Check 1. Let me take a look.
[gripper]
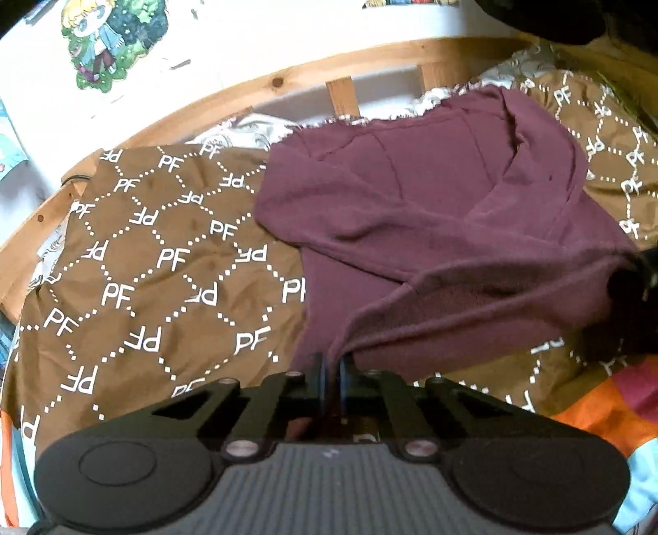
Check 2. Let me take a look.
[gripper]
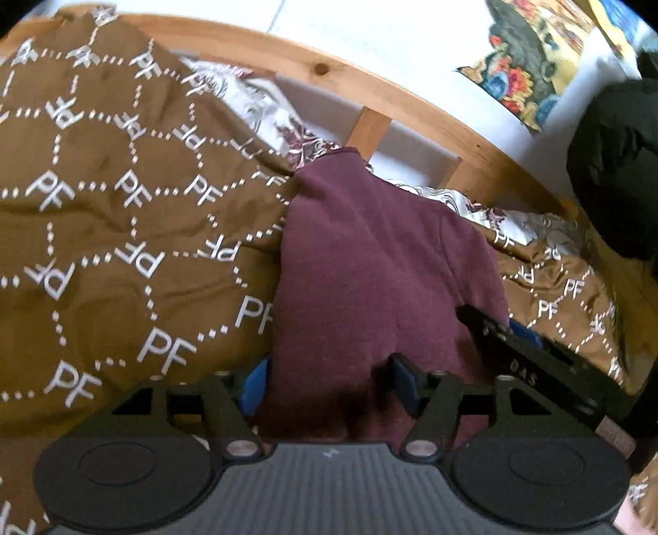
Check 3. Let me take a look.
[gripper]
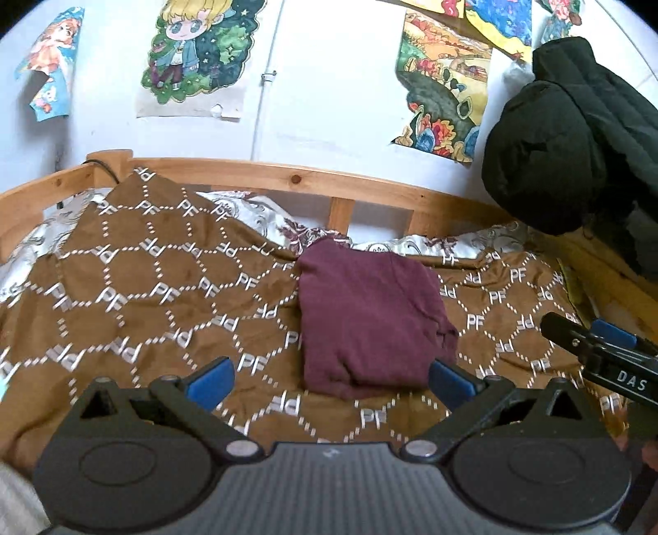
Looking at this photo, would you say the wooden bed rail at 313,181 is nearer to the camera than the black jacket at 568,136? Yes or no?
No

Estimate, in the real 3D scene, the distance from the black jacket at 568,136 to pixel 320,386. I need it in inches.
21.5 inches

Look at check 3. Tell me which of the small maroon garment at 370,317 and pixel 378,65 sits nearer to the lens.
The small maroon garment at 370,317

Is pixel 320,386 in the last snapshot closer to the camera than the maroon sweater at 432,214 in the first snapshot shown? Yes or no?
No

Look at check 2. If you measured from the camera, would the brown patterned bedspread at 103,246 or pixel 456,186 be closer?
The brown patterned bedspread at 103,246

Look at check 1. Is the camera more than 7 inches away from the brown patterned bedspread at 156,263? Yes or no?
Yes

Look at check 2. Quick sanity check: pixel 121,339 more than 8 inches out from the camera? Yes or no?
No

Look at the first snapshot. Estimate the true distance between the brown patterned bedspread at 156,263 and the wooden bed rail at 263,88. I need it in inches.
14.5 inches

